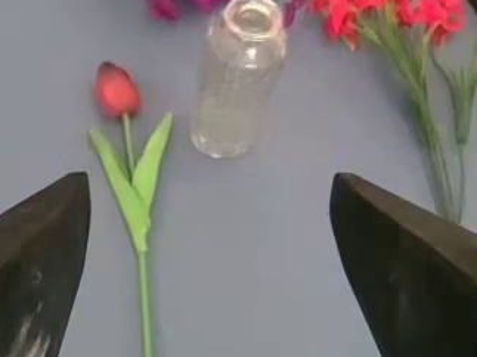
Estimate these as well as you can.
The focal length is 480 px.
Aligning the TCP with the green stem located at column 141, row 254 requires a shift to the left.
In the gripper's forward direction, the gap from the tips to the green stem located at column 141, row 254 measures 7.3in.
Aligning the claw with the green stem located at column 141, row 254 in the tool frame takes 1.3in left and 6.1in down.
